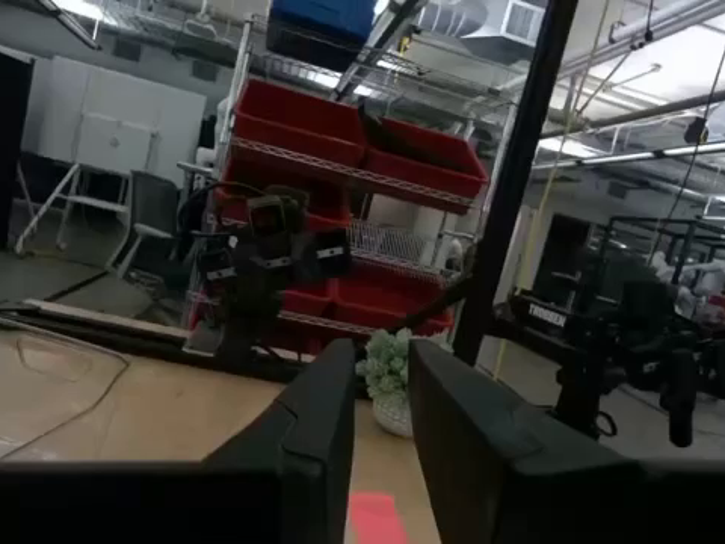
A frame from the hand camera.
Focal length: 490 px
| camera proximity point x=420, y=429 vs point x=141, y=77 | point x=420, y=429 |
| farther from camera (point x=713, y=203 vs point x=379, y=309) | point x=713, y=203 |
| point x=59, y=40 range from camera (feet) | 14.7 |
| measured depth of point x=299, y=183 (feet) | 6.7 |
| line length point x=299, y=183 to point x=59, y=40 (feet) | 13.2 |
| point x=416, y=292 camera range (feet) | 7.6 |
